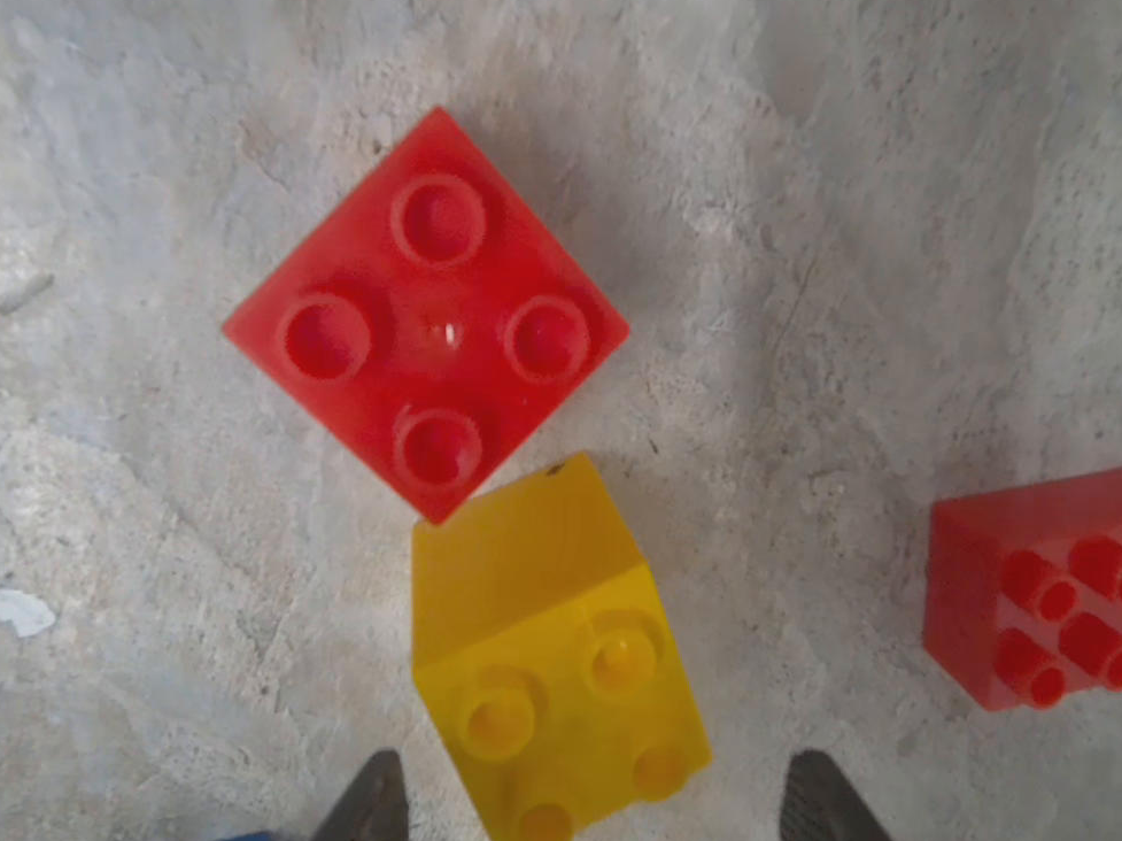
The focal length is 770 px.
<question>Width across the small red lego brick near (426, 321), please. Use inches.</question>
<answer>approximately 1.3 inches</answer>
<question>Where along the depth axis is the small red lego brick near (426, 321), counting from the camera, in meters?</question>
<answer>approximately 0.086 meters</answer>
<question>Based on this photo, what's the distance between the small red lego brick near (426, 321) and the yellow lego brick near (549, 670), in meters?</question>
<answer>approximately 0.048 meters</answer>
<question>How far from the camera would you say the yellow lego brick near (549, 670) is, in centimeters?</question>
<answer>approximately 10.3 centimeters</answer>
